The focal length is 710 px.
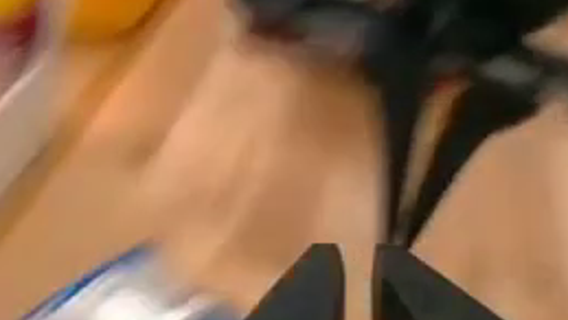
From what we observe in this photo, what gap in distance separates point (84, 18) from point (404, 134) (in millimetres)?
264

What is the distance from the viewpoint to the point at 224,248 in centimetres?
33.8

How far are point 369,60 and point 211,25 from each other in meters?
0.25

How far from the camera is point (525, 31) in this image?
26.6 cm

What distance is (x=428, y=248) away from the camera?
356 millimetres

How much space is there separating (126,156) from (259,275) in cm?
10.3

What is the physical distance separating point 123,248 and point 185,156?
2.86 inches

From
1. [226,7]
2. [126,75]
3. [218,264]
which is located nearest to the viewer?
[218,264]

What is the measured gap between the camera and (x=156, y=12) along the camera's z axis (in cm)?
49.7

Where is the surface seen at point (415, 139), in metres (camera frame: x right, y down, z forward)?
(0.051, -0.008, 0.274)

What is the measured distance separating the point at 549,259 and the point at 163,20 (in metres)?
0.29

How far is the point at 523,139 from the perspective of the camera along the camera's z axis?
44.1 cm

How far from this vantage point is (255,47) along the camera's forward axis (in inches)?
18.90

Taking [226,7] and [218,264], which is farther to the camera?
[226,7]

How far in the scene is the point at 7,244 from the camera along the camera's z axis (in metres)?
0.32

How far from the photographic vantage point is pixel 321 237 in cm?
35.1

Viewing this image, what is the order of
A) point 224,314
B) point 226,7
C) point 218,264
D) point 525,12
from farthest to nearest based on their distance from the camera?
1. point 226,7
2. point 218,264
3. point 224,314
4. point 525,12

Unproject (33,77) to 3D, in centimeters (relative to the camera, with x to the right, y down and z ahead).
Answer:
(-11.5, -3.8, 32.9)

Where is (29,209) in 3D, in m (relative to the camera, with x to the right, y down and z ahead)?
(-0.120, 0.023, 0.339)

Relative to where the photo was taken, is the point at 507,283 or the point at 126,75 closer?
the point at 507,283

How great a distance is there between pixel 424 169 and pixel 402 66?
4.1cm

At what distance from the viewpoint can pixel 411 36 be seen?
26.8 centimetres
